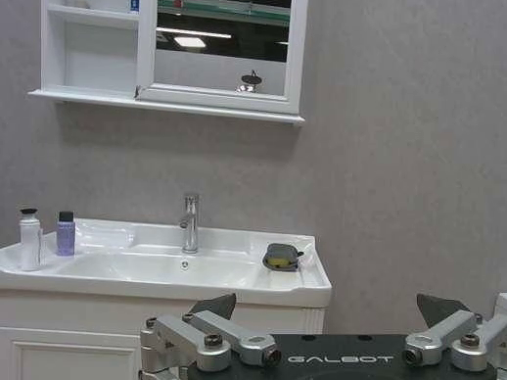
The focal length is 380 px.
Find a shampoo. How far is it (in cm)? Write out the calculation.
Position in the image: (65, 232)
Opposite edges: (65, 212), (65, 256)
Apparent size = 256 - 212 = 44 px
Real size ≈ 12.6 cm
Depth = focal length · real size / apparent size = 380 · 12.6 / 44 = 108.8 cm
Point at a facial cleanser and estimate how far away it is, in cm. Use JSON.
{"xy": [29, 241], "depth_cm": 89.9}
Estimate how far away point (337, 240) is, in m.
1.334
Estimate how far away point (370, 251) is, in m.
1.347
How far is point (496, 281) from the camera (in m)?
1.389
